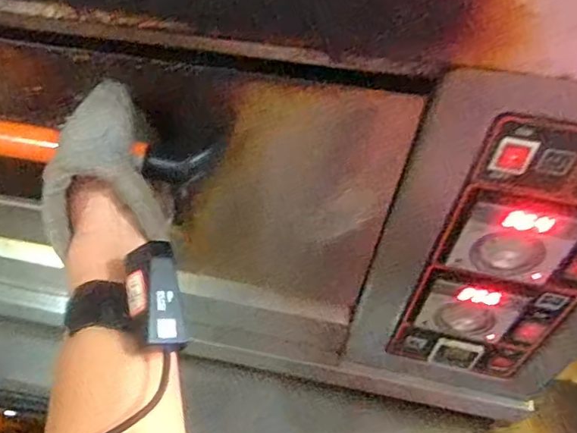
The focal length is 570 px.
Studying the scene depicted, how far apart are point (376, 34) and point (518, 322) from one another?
35.8 centimetres

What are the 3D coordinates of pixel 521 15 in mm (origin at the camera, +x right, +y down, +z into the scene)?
(138, -118, 393)

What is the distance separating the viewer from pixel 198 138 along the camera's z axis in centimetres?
51.7

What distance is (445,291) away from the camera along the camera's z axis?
61.7 cm

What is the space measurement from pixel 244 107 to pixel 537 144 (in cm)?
23.2

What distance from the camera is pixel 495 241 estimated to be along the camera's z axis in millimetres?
549

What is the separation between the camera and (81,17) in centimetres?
43.2

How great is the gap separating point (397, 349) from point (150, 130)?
418 millimetres

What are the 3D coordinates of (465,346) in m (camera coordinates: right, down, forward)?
(0.201, 0.155, 0.683)

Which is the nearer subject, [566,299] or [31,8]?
[31,8]

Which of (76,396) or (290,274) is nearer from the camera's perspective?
(76,396)

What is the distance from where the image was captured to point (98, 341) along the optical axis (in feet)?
1.16

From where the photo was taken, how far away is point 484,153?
0.50 m

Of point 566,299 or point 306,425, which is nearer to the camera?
point 566,299

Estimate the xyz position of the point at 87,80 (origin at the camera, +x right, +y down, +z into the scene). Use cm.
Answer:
(-17.9, -11.8, 49.9)

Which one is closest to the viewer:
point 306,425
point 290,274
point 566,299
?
point 566,299

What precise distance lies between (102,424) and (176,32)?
0.29 m

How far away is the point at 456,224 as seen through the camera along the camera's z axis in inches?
21.80

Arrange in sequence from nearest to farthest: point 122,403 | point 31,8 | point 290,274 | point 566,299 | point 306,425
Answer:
1. point 122,403
2. point 31,8
3. point 566,299
4. point 290,274
5. point 306,425

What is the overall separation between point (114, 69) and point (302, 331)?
453 millimetres

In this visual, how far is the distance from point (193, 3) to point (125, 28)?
5.8 centimetres

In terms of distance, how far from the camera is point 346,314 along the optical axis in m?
0.72

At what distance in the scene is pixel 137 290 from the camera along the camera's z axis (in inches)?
14.05
